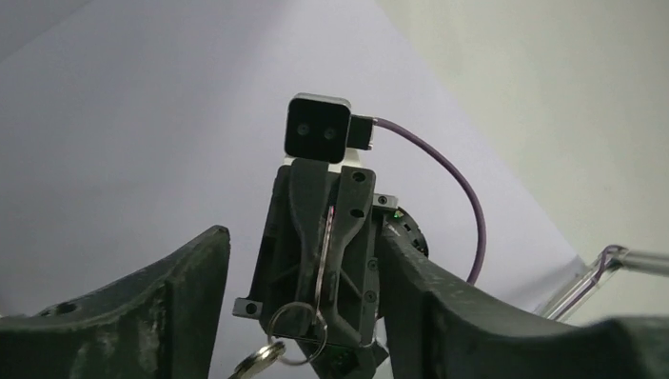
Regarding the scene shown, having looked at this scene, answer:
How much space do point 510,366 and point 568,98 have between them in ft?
3.744

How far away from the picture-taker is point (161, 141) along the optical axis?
2.417 ft

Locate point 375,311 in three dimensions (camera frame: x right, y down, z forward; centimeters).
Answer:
(2.2, 6.6, 22.2)

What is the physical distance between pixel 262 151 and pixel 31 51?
1.468ft

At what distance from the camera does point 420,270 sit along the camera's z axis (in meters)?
0.101

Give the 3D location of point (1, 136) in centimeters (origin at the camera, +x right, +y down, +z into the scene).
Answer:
(-58.5, -9.3, 69.2)

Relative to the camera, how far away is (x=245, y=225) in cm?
75.5

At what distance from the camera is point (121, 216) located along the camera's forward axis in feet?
2.358

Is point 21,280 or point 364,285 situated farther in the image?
point 21,280

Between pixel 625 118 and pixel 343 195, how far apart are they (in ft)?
3.634

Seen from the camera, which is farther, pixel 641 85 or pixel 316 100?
pixel 641 85

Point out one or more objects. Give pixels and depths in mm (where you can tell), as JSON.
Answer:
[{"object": "ring", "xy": [298, 318]}, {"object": "key", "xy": [326, 245], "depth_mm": 206}]

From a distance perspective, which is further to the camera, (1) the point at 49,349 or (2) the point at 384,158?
(2) the point at 384,158

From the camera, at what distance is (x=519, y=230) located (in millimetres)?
847

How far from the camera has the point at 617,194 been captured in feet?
3.389

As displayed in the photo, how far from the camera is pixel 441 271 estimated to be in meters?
0.102

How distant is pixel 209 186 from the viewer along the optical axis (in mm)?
747

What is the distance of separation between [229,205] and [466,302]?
0.704 m
